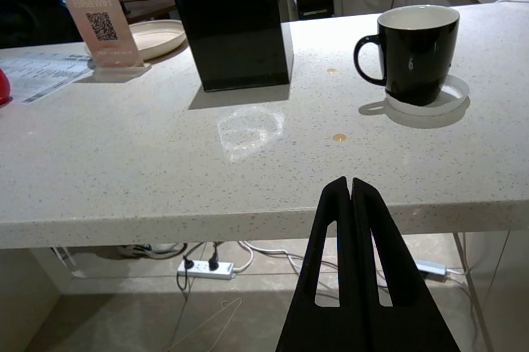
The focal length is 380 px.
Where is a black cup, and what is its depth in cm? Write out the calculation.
Pixel: (416, 52)
Edge pixels: (360, 40), (451, 60)
Span in the image = √((451 - 360)² + (60 - 40)²) = 93 px
Physical span ≈ 10.8 cm
Depth = focal length × physical span / span in the image = 380 × 10.8 / 93 = 44.1 cm
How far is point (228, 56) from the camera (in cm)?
50.6
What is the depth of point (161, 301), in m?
1.351
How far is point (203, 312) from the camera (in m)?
1.299
